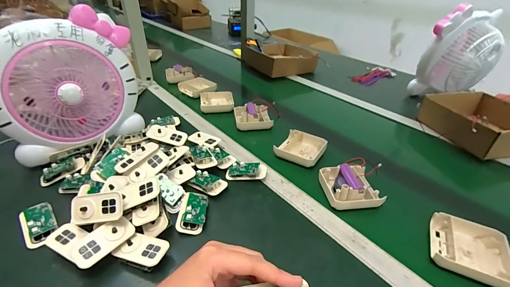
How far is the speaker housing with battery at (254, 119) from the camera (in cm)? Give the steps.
Opposite edges: (235, 120), (273, 120)
Physical size: about 10.1 cm
Apparent size = 273 - 235 = 38 px
Focal length: about 270 px
Distance = focal length * physical size / apparent size = 270 * 10.1 / 38 = 71.8 cm
